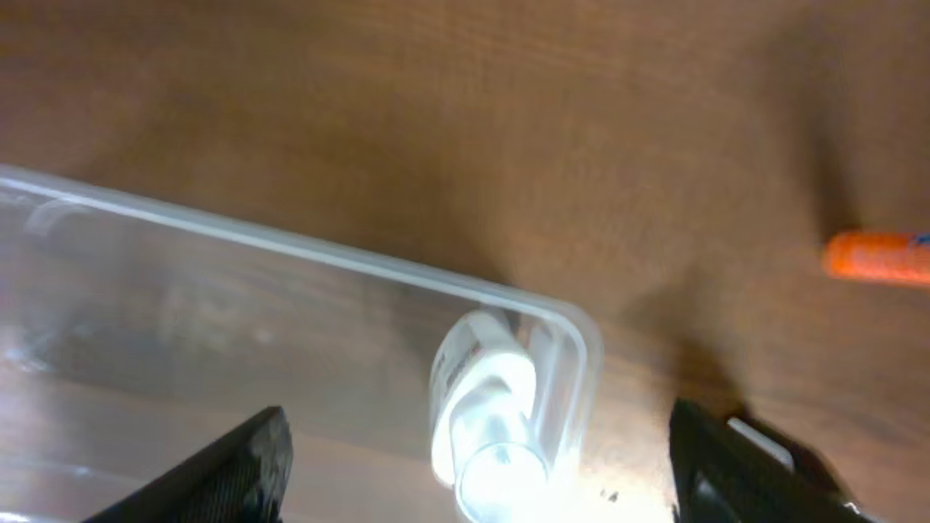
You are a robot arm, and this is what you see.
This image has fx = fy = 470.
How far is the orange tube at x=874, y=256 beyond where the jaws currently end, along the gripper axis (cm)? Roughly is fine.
The orange tube at x=874, y=256 is 17 centimetres ahead.

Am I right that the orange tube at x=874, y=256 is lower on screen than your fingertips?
No.

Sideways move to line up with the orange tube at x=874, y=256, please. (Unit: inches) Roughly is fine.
Maybe 9 inches right.

